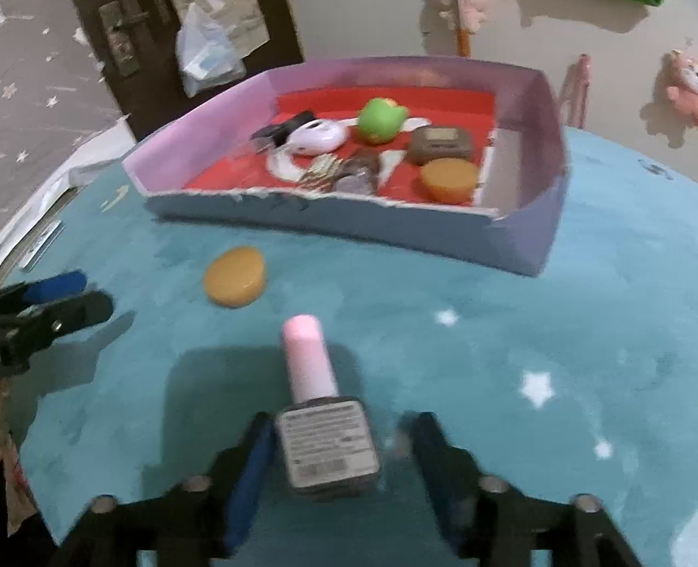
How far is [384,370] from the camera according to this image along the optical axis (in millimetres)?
139

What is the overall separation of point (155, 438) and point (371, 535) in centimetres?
11.4

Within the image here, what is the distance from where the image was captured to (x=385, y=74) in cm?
30.2

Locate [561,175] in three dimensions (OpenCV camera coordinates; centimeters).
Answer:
(8.5, -4.7, 11.1)

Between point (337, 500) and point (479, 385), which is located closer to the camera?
point (337, 500)

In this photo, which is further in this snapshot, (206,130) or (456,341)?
(206,130)

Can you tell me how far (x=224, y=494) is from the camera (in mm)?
64

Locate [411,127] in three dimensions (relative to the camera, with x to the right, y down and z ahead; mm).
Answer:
(59, -150, 291)

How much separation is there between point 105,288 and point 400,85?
0.338 meters

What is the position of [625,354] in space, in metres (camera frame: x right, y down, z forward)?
(0.134, 0.028, 0.118)

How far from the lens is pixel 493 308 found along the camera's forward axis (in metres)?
0.150

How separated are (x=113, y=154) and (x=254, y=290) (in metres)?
0.779

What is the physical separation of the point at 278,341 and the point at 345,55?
1.330 metres

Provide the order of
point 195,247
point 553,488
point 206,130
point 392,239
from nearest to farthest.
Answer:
point 553,488
point 392,239
point 195,247
point 206,130

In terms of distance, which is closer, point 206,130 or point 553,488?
point 553,488

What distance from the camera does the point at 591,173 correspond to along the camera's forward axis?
0.722 feet

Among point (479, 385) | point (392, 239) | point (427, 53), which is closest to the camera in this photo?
point (479, 385)

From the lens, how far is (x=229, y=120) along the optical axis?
0.324 meters

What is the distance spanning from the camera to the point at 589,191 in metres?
0.203

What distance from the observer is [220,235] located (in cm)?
23.1

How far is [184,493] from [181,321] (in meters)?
0.137

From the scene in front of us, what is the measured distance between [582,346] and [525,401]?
0.043 meters

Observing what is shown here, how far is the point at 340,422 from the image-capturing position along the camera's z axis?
9.7 centimetres
